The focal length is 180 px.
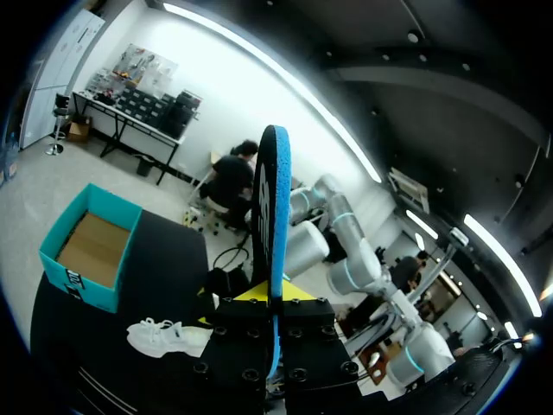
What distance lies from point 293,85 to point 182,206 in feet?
8.456

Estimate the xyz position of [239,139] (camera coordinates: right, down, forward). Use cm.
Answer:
(-64.3, -125.3, 294.0)

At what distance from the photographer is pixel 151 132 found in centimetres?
228.6

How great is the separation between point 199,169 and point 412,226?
7.119 meters

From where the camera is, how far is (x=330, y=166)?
3.896 metres

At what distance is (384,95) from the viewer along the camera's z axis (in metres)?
2.200

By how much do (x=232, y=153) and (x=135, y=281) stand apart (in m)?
2.847

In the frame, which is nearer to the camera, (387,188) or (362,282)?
(362,282)

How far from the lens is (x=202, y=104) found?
2372 mm

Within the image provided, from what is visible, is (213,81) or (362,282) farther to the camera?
(213,81)

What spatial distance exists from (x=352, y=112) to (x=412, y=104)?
1281 mm

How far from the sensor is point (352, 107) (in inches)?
112.64

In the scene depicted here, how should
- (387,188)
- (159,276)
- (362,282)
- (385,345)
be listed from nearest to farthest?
(362,282) → (159,276) → (385,345) → (387,188)

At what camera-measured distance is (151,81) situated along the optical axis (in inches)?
62.32

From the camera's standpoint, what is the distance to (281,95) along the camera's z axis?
8.964ft

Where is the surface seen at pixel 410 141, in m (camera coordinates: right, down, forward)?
(2.726, -1.441, 2.774)

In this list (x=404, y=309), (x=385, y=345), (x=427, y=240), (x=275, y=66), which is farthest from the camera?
(x=427, y=240)

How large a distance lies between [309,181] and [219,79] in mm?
2755

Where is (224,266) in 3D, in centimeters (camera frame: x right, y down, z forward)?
(-61.9, 64.0, 201.6)

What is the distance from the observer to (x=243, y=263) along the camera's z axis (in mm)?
430

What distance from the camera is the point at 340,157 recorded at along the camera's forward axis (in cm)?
386.2

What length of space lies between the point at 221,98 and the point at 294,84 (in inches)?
46.65

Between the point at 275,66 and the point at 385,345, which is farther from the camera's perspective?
the point at 385,345
